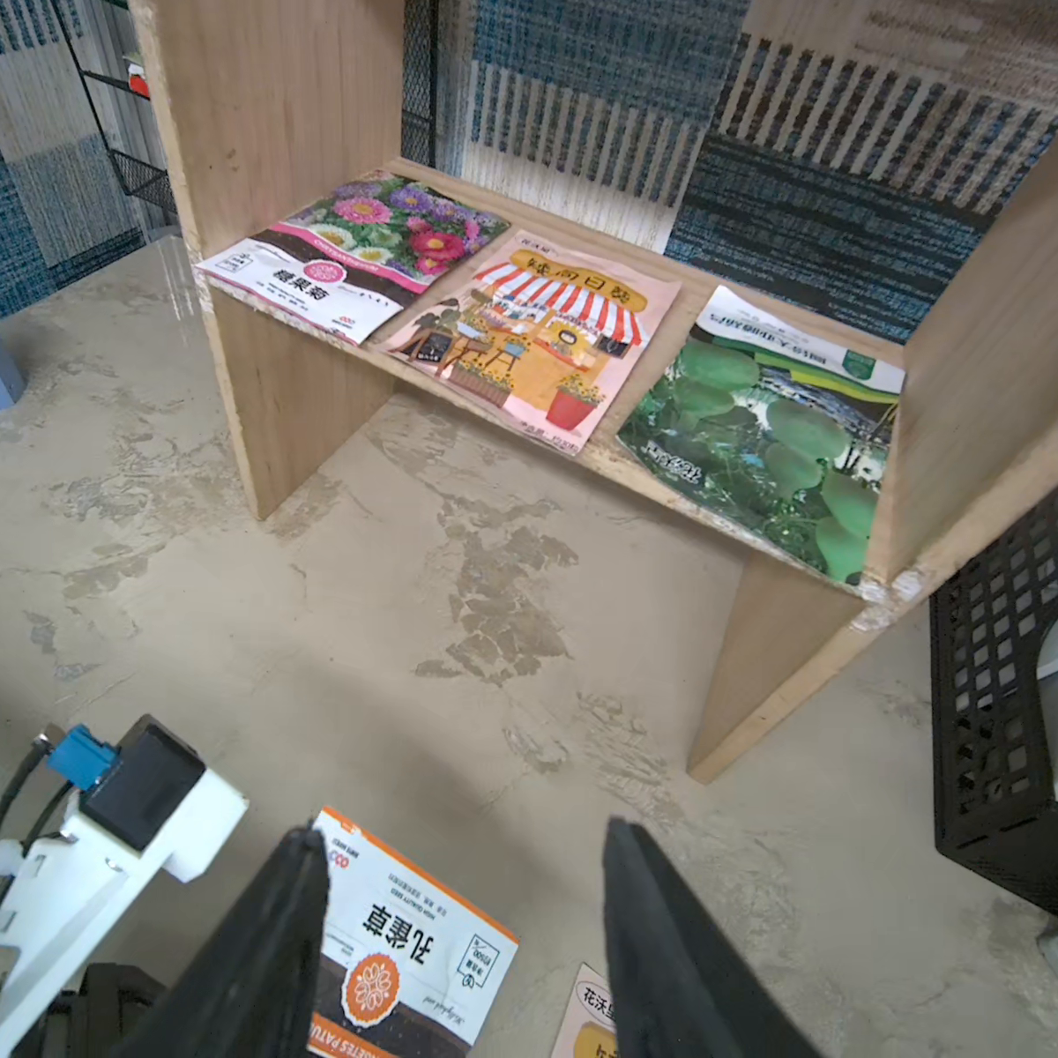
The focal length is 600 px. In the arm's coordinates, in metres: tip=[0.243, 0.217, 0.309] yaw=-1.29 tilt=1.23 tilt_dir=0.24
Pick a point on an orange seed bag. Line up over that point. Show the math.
Orange seed bag: pixel (407, 945)
Spot straight below the gripper: (411, 1029)
Error right in the picture ≈ -0.004 m
Error up in the picture ≈ 0.025 m
Picture right, in the arm's axes = (cos(yaw), sin(yaw)) = (cos(-1.29), sin(-1.29)) = (0.277, -0.961)
Picture up, in the arm's axes = (-sin(yaw), cos(yaw)) = (0.961, 0.277)
Move = error right × picture right + error up × picture up = -0.004 × (0.277, -0.961) + 0.025 × (0.961, 0.277) = (0.023, 0.011) m
Target = tip + move = (0.243, 0.217) + (0.023, 0.011) = (0.266, 0.228) m
Length of the move = √(0.023² + 0.011²) = 0.025 m
Lined up already (within 0.02 m)? 0.025 ≥ 0.02, so no
